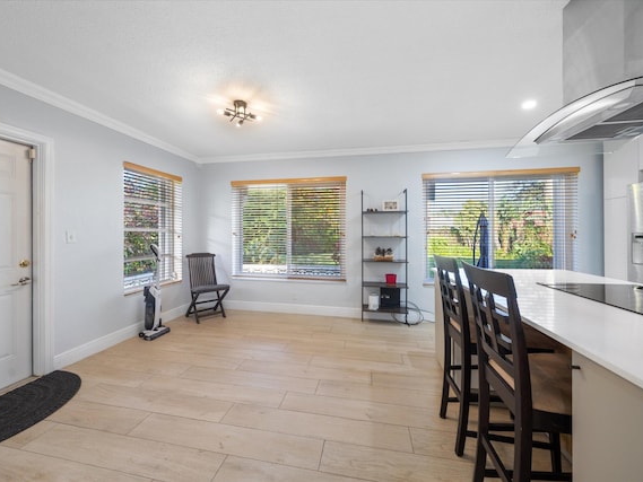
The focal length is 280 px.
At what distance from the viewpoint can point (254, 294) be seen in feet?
14.4

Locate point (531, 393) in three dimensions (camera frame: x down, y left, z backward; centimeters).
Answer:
(58, -79, -107)

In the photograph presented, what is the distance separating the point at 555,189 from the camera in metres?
3.64

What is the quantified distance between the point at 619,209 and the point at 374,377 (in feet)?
11.0

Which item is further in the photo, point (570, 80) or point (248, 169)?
point (248, 169)

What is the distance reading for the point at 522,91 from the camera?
2446mm

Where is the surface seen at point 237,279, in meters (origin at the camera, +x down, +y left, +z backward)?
(0.62, 1.35, -4.42)

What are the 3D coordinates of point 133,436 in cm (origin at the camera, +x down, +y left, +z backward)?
(119, 114, -166)

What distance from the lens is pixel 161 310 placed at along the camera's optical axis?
3.71 m

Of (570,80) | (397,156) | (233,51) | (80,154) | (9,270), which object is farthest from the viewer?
(397,156)

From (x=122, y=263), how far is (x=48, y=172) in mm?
1165

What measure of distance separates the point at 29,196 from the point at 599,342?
3.75m

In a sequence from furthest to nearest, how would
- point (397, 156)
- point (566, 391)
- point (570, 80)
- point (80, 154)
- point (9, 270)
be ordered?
point (397, 156), point (80, 154), point (9, 270), point (570, 80), point (566, 391)

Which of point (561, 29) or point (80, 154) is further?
point (80, 154)

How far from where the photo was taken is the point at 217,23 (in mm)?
1618

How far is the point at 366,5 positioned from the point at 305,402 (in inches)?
99.8

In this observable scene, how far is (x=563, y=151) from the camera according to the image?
6.78 ft

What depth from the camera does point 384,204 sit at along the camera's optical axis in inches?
152

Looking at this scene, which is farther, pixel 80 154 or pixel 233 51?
pixel 80 154

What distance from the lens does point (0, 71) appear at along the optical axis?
2.03m

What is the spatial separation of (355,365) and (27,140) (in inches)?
135

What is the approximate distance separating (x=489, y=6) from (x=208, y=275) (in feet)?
13.7

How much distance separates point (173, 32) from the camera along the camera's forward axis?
5.53ft
